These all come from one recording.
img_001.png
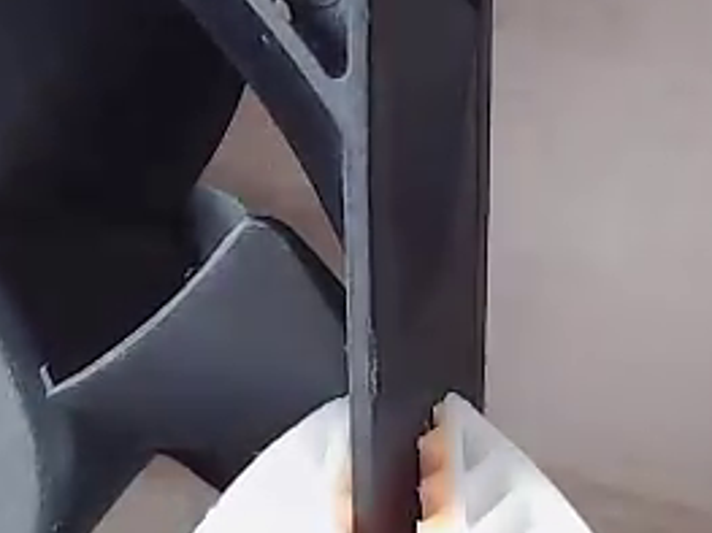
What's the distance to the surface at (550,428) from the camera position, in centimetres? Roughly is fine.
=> 26
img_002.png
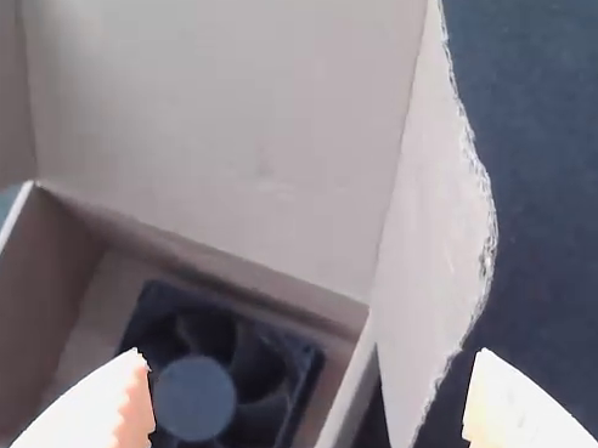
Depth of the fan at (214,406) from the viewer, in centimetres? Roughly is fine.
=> 30
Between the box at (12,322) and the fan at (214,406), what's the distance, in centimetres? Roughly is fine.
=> 11
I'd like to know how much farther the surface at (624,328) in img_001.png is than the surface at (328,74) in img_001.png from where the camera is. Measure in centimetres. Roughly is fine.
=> 13
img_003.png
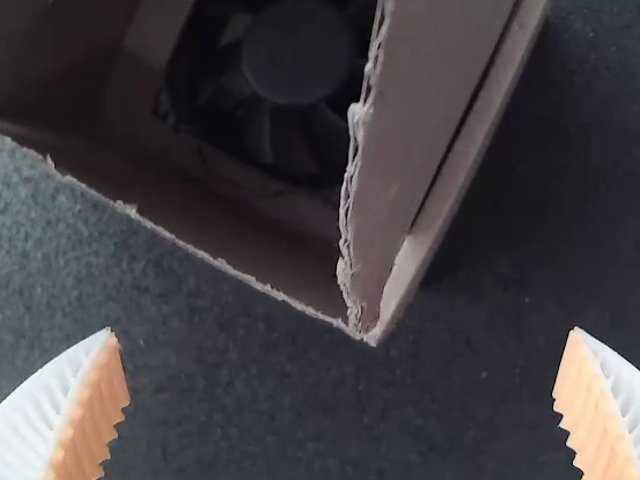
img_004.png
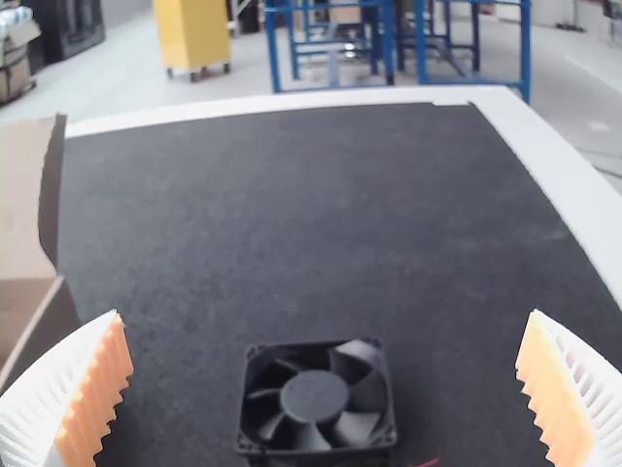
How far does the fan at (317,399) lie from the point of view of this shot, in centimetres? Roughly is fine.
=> 31
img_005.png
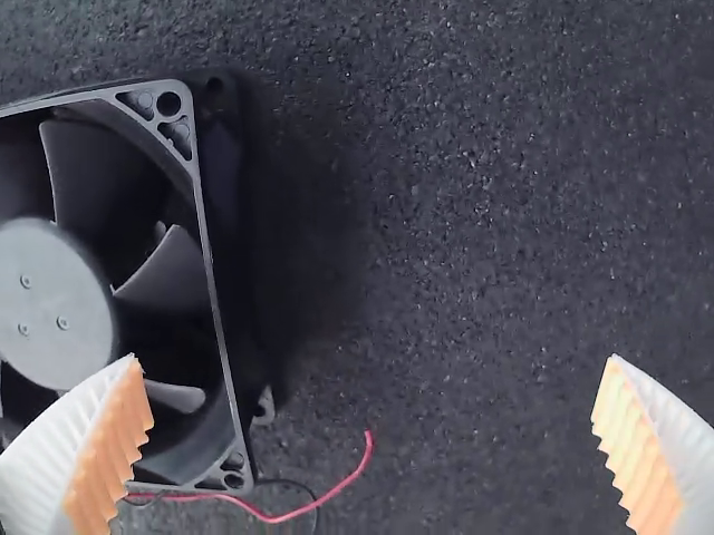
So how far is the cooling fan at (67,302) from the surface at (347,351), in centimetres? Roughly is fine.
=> 7
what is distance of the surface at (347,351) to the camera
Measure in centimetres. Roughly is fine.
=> 15
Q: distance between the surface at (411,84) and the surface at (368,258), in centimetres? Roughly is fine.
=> 4
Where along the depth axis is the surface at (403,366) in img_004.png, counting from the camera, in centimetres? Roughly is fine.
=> 37
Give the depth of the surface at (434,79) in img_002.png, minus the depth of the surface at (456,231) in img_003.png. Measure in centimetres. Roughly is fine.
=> -7
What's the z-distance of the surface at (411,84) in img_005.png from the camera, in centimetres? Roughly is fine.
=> 13
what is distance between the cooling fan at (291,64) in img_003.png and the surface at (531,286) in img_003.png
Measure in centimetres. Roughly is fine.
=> 12
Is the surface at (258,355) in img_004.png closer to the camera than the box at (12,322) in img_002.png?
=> no
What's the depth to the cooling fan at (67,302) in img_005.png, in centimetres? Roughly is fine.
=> 12
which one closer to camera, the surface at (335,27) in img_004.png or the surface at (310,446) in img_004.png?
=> surface at (310,446) in img_004.png
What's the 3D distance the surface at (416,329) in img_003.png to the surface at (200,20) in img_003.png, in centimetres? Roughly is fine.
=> 15
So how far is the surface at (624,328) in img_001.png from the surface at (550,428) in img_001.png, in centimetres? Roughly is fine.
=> 2
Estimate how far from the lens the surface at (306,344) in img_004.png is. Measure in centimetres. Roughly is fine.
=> 36
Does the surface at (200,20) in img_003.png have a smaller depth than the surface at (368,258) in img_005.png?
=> no
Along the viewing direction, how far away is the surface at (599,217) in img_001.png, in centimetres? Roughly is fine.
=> 25
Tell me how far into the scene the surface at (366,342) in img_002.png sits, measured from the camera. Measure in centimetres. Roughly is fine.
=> 24
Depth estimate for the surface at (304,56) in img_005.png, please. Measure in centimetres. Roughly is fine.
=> 13
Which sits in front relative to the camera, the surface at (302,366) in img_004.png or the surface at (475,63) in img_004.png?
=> surface at (302,366) in img_004.png
